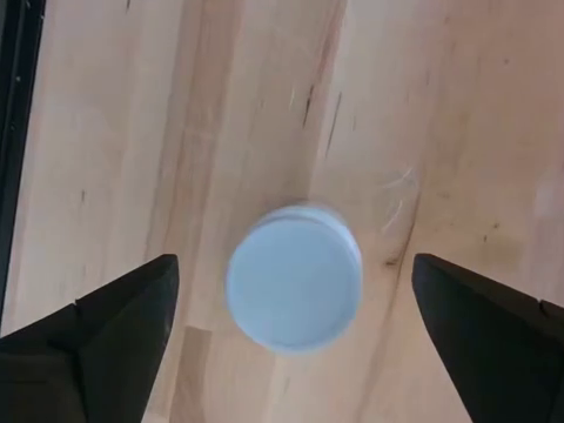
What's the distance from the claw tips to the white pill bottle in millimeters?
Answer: 12
